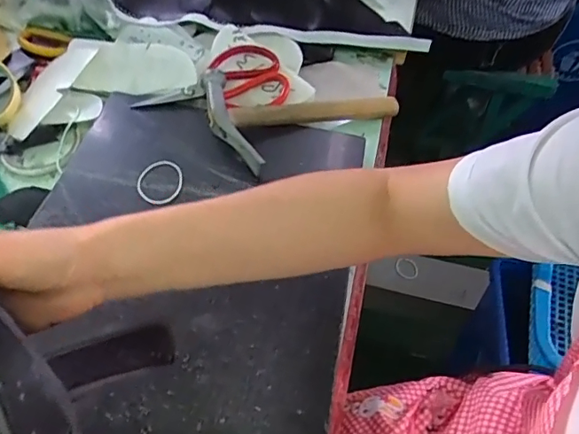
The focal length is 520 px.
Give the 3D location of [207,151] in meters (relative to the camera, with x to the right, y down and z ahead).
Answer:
(-0.087, -0.071, 0.557)

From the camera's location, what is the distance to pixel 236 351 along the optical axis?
0.421 meters

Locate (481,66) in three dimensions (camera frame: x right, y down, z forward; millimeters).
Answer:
(356, -279, 965)

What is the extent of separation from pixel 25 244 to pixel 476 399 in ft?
1.334

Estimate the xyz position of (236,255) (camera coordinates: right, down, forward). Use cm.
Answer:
(-3.7, 2.7, 36.1)

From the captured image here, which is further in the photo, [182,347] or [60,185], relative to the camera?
[60,185]

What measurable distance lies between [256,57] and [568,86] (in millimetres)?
1118

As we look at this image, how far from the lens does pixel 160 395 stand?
1.292 feet

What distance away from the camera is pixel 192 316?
1.422ft

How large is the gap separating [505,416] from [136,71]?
545mm

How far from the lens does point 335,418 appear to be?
43.6 cm

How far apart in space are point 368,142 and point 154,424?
14.94 inches

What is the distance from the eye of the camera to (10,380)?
25.0cm

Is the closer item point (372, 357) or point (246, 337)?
point (246, 337)

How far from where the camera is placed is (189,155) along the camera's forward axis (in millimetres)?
552

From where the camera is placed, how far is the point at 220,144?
21.95 inches

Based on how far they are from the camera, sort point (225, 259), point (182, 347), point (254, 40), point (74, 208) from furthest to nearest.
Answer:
point (254, 40)
point (74, 208)
point (182, 347)
point (225, 259)

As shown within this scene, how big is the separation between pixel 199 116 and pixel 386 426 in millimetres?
377

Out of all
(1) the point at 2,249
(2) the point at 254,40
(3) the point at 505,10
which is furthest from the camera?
(3) the point at 505,10

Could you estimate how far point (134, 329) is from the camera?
0.354 m

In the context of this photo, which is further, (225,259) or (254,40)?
(254,40)

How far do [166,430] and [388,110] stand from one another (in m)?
0.429

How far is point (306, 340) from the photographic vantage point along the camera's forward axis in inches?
17.00
